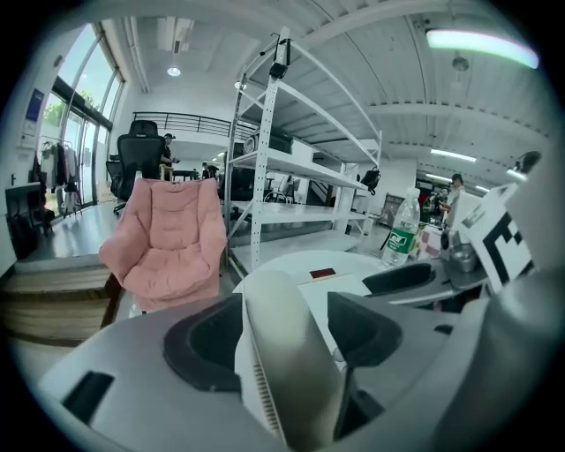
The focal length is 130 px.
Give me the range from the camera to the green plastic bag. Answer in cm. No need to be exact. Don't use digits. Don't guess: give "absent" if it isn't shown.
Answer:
absent
Where in the image can you see a pink chair? Don't guess: give "absent" if it isn't shown.
Answer:
[168, 237]
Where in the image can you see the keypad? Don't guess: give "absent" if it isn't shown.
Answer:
absent
